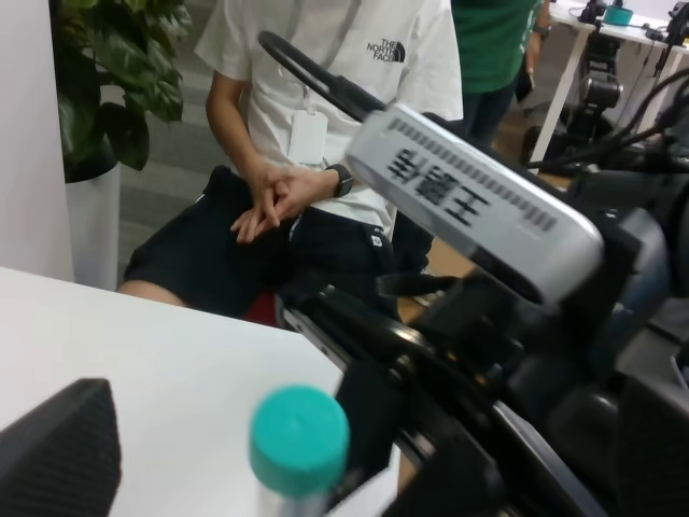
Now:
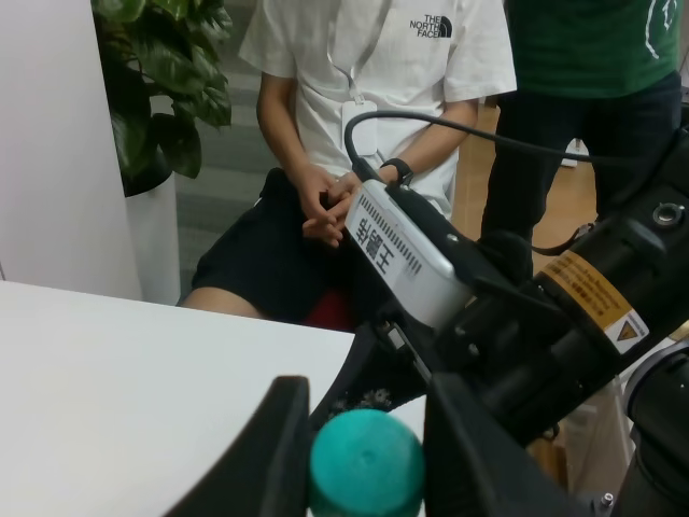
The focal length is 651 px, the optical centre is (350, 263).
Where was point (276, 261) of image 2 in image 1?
[214, 259]
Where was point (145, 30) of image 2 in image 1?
[102, 19]
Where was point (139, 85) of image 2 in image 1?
[91, 73]
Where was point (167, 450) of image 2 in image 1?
hidden
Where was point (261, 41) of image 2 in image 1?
[218, 42]
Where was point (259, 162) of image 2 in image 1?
[206, 163]
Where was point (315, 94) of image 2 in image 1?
[268, 99]
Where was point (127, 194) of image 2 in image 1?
[69, 180]
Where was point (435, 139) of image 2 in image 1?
hidden
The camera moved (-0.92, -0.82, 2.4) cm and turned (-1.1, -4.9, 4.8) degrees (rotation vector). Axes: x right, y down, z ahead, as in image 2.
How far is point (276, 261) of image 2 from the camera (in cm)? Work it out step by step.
Match in image 1: (214, 259)
Lens distortion: small
Without the rotation = (214, 259) rotated by (1.1, 4.9, -4.8) degrees = (271, 256)
Disparity in x = 271 - 276 = -5 px, too small to triangulate
Depth ~ 97.2 cm
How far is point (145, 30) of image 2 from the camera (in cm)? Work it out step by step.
Match in image 1: (102, 19)
Lens distortion: small
Without the rotation = (102, 19) rotated by (1.1, 4.9, -4.8) degrees = (143, 31)
Disparity in x = 143 - 145 = -2 px, too small to triangulate
Depth ~ 94.9 cm
